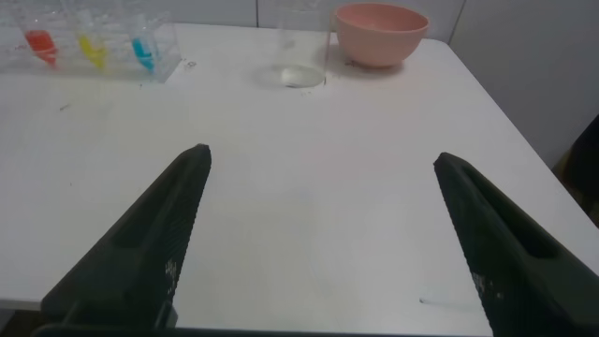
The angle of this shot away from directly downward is 47 degrees.
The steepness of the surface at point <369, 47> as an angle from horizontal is 68 degrees.
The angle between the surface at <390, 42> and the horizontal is 70 degrees.
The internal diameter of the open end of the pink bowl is 13.6 cm.
